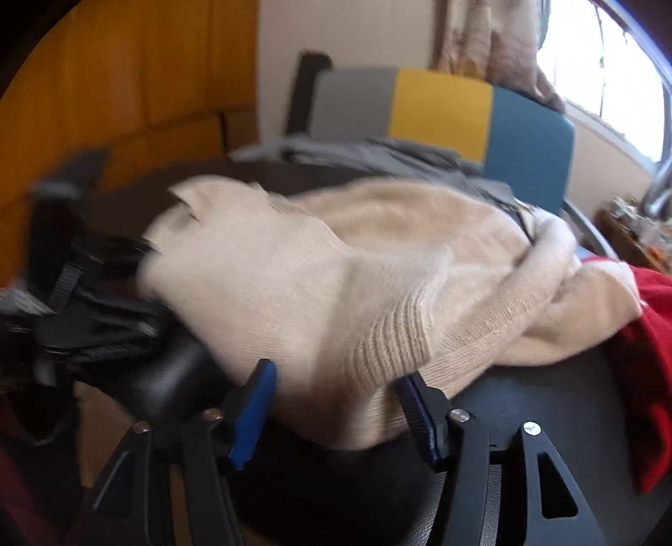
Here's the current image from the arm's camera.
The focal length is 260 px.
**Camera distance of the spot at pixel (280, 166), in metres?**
Roughly 0.567 metres.

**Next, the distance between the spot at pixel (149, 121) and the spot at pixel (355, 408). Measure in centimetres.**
Roughly 129.8 centimetres in a straight line.

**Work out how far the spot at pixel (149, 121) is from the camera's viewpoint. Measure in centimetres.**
Somewhere near 71.7 centimetres.

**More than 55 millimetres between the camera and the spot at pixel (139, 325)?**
yes

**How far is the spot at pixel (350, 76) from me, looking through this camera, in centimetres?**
About 82.2 centimetres from the camera.

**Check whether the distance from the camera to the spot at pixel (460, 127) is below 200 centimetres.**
yes

